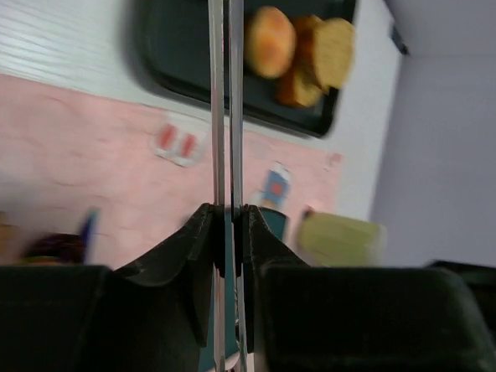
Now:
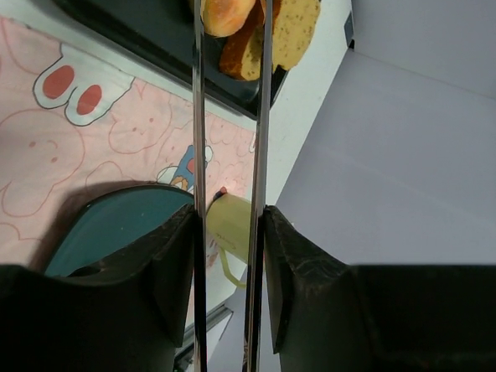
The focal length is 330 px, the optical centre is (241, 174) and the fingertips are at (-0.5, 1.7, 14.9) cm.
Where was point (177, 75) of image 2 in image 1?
[249, 115]
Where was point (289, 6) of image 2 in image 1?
[323, 35]
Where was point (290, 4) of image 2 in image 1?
[323, 34]
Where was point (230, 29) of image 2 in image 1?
[281, 69]
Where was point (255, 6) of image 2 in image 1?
[296, 45]
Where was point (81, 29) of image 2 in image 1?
[176, 98]
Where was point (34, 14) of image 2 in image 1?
[147, 96]
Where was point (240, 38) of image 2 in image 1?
[288, 74]
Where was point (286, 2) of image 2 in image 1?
[319, 33]
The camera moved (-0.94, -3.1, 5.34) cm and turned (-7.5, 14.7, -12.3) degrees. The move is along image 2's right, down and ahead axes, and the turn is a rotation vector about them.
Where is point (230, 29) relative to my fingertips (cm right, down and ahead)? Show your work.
Match in image 1: (281, 69)
Lens distortion: small
Corrected for the turn = (281, 69) rotated by (7.5, -14.7, 12.3) degrees = (224, 23)
Parallax in x = 224 − 230 = -6 px, too small to triangulate
Depth ≈ 27.1 cm
Right of the camera = (x − centre x) × depth ÷ focal length = (230 − 241) × 27.1 ÷ 330 = -0.9 cm
Down from the camera = (y − centre y) × depth ÷ focal length = (29 − 174) × 27.1 ÷ 330 = -11.9 cm
Offset = (right, down, depth) − fingertips = (-0.9, -11.9, 27.1) − (-0.5, 1.7, 14.9) = (-0.4, -13.6, 12.2) cm
Between the fingers? no
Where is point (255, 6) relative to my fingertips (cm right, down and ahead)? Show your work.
Match in image 1: (296, 45)
Lens distortion: small, but there's too little parallax to triangulate reliably
Depth ≈ 30.0 cm
Right of the camera ≈ 1.2 cm
Down from the camera ≈ -15.5 cm
Offset = (right, down, depth) − fingertips = (1.2, -15.5, 30.0) − (-0.5, 1.7, 14.9) = (1.7, -17.2, 15.1) cm
Between the fingers? no
